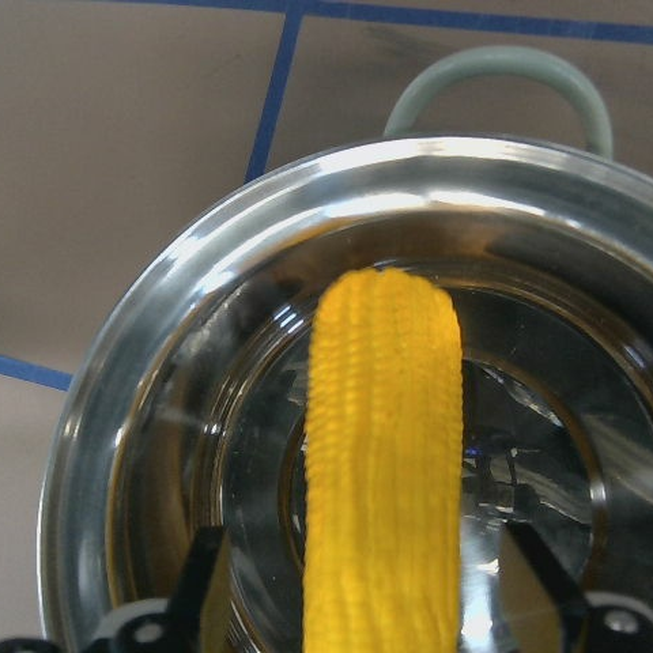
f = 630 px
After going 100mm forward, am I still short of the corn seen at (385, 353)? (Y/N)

N

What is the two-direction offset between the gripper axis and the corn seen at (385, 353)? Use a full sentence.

Lining the jaws up with the corn seen at (385, 353) requires a translation of 13mm to the right and 43mm up.

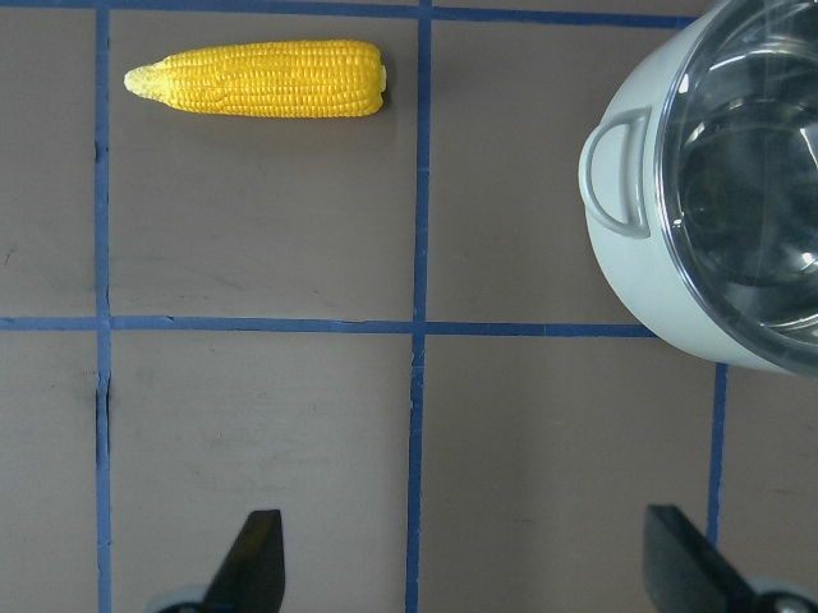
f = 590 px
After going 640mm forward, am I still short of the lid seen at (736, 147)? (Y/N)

N

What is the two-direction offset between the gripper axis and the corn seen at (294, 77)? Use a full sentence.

Lining the jaws up with the corn seen at (294, 77) requires a translation of 92mm to the left and 188mm up.

